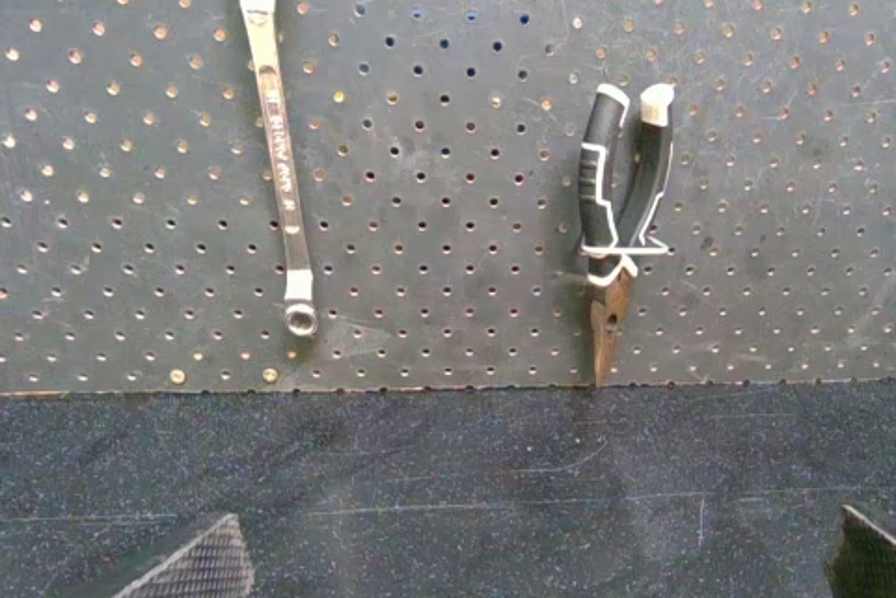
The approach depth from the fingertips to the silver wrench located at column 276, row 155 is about twenty-two centimetres.
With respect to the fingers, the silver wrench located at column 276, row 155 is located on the left.
